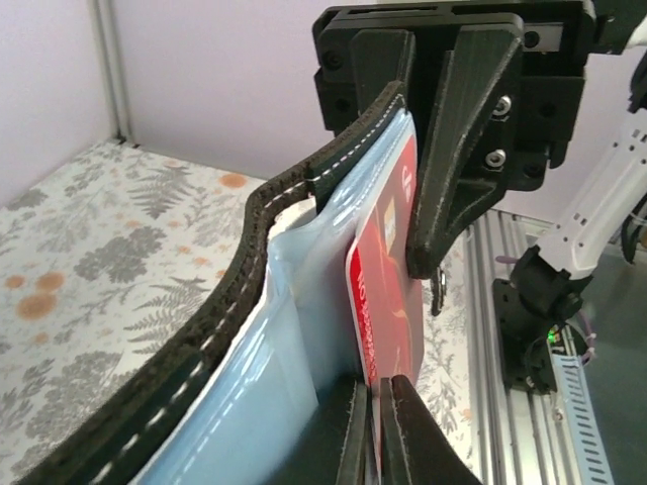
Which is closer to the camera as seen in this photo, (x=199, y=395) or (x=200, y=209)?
(x=199, y=395)

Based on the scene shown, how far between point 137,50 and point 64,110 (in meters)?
0.165

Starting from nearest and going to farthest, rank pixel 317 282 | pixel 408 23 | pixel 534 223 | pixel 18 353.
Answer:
pixel 317 282 < pixel 408 23 < pixel 18 353 < pixel 534 223

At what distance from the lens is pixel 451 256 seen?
0.732 metres

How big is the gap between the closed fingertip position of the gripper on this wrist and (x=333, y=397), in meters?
0.020

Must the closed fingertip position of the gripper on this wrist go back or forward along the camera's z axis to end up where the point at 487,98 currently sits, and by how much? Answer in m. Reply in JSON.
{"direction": "forward", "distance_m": 0.030}

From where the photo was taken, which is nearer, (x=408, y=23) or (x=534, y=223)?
(x=408, y=23)

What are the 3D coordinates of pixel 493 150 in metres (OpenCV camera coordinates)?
(0.061, -0.033, 0.150)

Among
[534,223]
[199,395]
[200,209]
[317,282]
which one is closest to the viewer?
[199,395]

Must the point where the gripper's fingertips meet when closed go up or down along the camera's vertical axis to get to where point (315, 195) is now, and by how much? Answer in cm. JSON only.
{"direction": "up", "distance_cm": 4.3}

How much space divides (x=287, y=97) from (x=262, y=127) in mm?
81

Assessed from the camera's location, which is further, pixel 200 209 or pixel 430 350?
pixel 200 209

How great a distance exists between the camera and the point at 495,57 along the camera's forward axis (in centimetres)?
12.7

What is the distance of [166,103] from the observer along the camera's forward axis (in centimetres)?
85.9

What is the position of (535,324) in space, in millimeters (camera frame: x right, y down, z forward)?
(287, 112, 567)

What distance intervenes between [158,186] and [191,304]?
0.900 feet

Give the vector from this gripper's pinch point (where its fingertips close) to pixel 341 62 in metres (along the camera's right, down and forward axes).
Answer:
(-0.005, -0.101, 0.066)

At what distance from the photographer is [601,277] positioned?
732mm

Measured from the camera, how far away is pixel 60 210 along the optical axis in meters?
0.695

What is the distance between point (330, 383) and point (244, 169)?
86.0 cm

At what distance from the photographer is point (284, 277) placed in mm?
70

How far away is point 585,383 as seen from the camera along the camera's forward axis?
0.559 meters

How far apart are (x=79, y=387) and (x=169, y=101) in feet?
1.834

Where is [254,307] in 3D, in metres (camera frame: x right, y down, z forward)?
(-0.010, 0.009, 0.063)

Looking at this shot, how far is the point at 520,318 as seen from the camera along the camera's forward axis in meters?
0.582

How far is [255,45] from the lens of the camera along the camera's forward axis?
0.757 m

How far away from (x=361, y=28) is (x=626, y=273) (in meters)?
0.822
